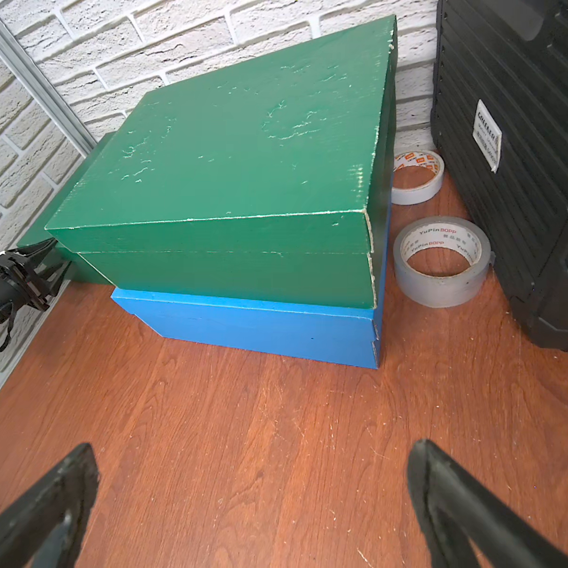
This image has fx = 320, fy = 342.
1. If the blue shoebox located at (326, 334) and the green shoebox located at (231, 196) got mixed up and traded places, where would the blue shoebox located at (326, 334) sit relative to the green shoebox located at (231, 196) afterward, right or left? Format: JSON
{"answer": "left"}
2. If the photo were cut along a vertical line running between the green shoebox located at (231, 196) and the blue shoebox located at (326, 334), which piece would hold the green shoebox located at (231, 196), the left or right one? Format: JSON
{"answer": "left"}
